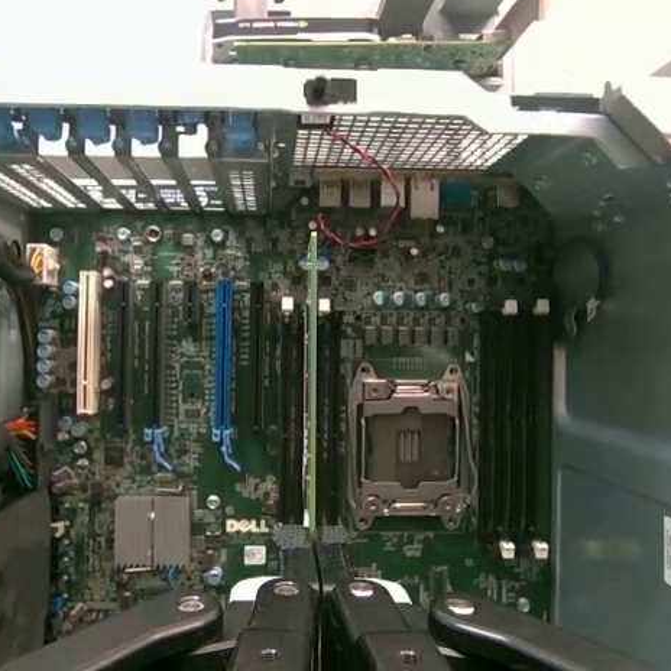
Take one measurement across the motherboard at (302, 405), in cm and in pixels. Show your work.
True size ≈ 30.7 cm
Edges: (59, 415), (550, 396)
Size in the image = √((550 − 59)² + (415 − 396)²) = 491 px
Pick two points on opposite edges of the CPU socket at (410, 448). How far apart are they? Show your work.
True size ≈ 8.3 cm
Edges: (410, 381), (410, 515)
Size in the image = 515 − 381 = 134 px
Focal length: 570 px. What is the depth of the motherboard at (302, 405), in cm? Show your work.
Distance = focal length × true size / size in the image = 570 × 30.7 / 491 = 35.6 cm
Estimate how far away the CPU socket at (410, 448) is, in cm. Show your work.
Distance = focal length × true size / size in the image = 570 × 8.3 / 134 = 35.3 cm
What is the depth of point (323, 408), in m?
0.352
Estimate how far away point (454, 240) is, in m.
0.360
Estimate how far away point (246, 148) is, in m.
0.248
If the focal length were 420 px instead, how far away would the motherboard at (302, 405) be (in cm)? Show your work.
Distance = focal length × true size / size in the image = 420 × 30.7 / 491 = 26.3 cm
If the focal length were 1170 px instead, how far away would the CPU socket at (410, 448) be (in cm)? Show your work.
Distance = focal length × true size / size in the image = 1170 × 8.3 / 134 = 72.5 cm
